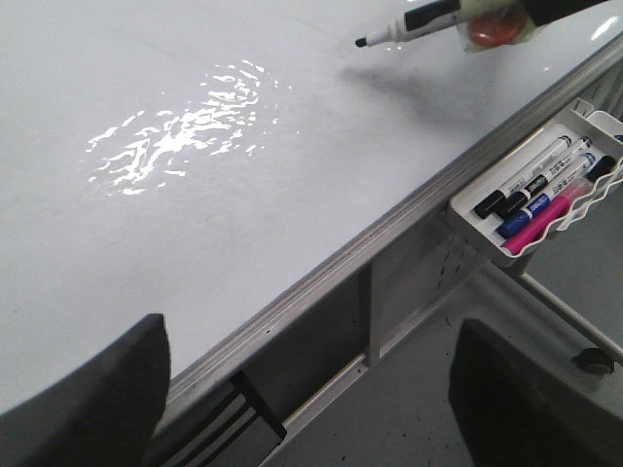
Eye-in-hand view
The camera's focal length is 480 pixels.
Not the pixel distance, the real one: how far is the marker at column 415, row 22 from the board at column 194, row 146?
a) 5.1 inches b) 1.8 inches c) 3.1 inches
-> a
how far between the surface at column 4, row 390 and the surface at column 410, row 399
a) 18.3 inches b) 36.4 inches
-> b
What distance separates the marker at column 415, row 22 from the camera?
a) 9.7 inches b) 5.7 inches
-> a
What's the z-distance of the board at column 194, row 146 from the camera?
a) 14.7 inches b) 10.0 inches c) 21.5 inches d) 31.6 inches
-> b
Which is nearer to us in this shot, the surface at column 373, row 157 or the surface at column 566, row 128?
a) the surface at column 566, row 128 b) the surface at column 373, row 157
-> b
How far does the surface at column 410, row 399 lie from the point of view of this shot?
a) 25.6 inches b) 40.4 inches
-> b
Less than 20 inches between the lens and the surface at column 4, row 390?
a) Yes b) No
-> a
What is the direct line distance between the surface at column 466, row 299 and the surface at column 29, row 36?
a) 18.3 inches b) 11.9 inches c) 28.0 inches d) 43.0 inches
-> d
